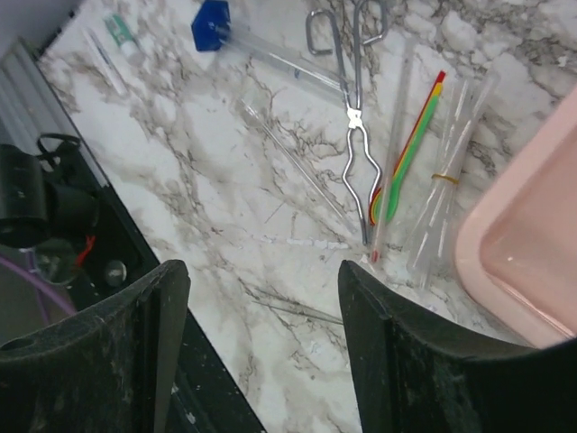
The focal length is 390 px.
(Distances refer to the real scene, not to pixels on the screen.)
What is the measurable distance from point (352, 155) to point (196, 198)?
17.1cm

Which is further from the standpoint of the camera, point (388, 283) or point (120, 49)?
point (120, 49)

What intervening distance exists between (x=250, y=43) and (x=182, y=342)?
323mm

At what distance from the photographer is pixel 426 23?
1.156ft

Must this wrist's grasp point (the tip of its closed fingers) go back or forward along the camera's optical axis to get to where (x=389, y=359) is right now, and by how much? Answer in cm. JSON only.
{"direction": "back", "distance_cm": 6.5}

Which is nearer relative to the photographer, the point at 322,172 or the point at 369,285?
the point at 369,285

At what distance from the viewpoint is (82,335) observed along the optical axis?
76 mm

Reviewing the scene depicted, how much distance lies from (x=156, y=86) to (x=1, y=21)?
260mm

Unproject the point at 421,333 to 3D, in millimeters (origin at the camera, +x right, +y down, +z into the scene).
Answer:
(26, 23, 78)

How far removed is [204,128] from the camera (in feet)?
1.383

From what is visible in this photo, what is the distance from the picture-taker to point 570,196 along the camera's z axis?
0.987 feet

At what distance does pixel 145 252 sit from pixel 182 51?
231mm

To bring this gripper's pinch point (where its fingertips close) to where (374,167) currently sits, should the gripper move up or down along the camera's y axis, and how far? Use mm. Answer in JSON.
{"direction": "up", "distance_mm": 64}

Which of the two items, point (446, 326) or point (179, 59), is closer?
point (446, 326)

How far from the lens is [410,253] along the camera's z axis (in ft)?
1.111

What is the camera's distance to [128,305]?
9.5 centimetres

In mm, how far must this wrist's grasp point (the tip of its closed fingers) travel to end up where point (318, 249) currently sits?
221

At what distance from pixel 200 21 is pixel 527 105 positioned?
301 mm

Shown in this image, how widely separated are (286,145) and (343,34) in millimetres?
119

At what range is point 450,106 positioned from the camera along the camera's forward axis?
0.339 m

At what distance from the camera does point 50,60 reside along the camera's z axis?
0.514 m

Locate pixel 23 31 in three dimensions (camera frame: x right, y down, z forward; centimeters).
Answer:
(-37.2, -26.0, 53.2)

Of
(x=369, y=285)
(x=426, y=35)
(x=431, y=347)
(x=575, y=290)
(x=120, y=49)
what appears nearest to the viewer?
(x=431, y=347)

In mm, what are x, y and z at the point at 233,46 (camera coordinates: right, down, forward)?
(-60, -183, 419)

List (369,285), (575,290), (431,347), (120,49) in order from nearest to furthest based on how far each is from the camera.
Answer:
(431,347) < (369,285) < (575,290) < (120,49)

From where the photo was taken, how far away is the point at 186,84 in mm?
435

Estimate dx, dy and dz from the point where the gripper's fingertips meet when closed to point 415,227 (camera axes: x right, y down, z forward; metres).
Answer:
(0.119, -0.010, 0.191)
